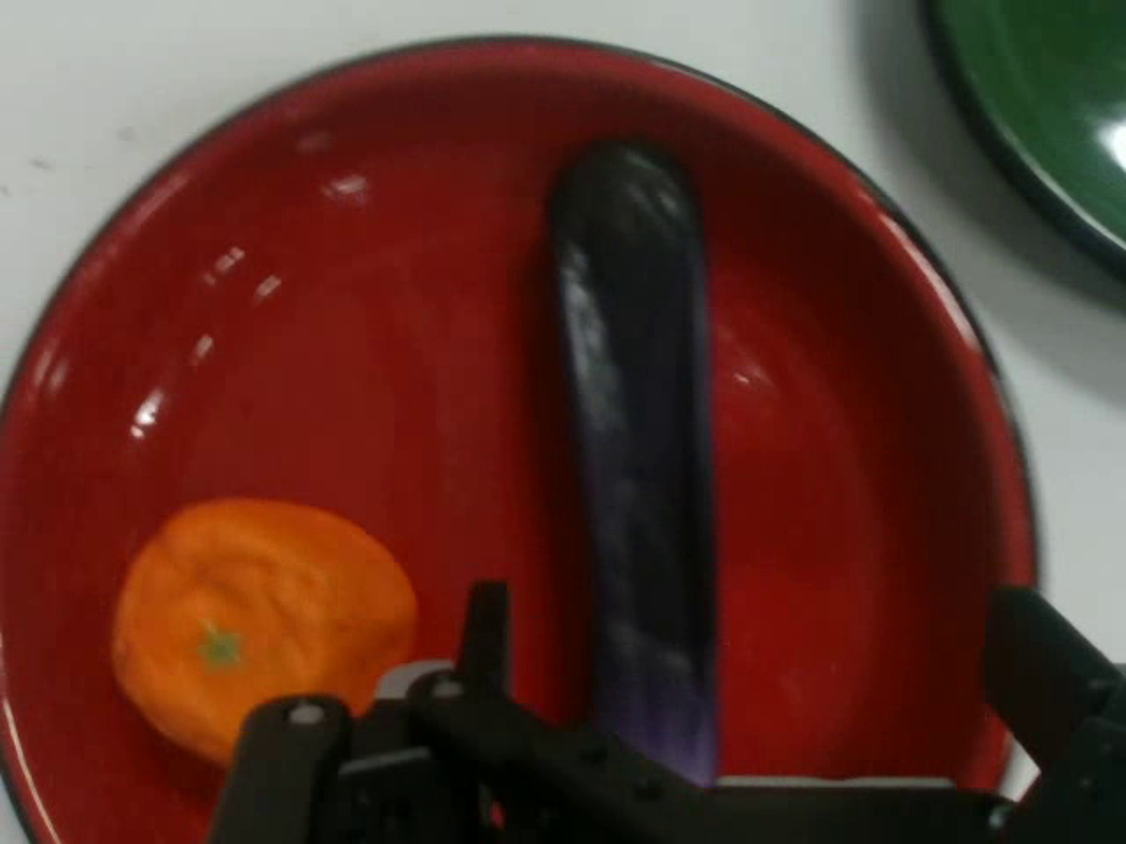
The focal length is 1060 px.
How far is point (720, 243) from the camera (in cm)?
28.1
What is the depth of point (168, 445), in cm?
28.7
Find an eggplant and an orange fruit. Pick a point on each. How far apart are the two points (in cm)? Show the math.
Eggplant: at (637, 458), depth ≈ 25.3 cm
Orange fruit: at (266, 616), depth ≈ 24.4 cm
Offset in the image plane ≈ 9.3 cm
Depth offset = 25.3 - 24.4 = 0.9 cm
Straight-line distance = √(offset in the image plane² + depth offset²) = √(9.3² + 0.9²) = 9.3 cm
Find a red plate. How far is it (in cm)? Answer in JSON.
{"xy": [354, 317], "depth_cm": 29.0}
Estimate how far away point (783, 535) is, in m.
0.27
